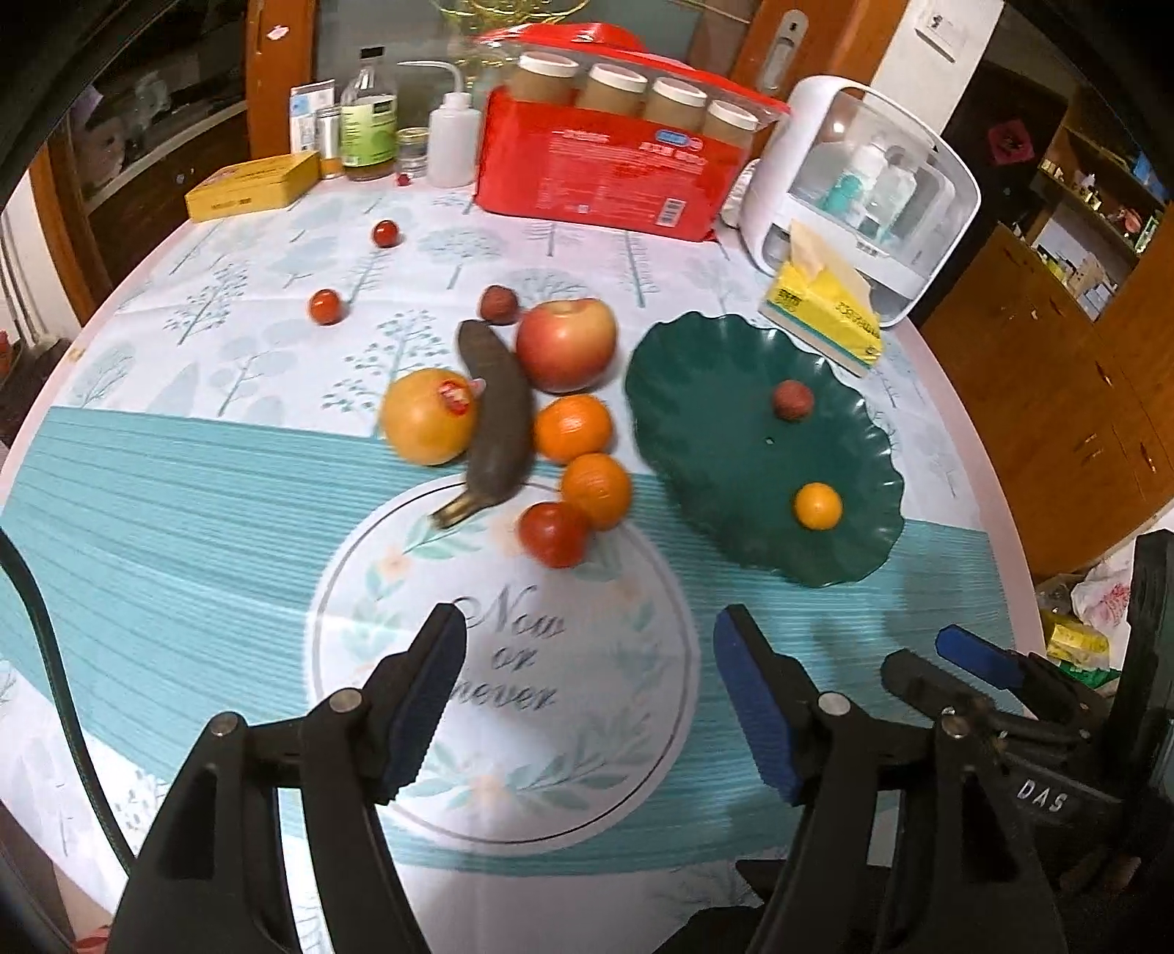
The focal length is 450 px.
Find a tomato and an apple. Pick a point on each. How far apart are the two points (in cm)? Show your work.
Tomato: pixel (552, 531), depth: about 22.1 cm
Apple: pixel (564, 343), depth: about 26.0 cm
Difference in the image plane: about 10.9 cm
Depth difference = 26.0 - 22.1 = 3.9 cm
Straight-line distance = sqrt(difference in the image plane^2 + depth difference^2) = sqrt(10.9^2 + 3.9^2) = 11.6 cm
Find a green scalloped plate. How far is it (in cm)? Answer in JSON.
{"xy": [698, 382], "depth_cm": 33.3}
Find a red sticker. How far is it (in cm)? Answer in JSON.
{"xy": [454, 395], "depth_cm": 22.5}
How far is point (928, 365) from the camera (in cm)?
50.9
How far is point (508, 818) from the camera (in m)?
0.170
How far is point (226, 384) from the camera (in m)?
0.247
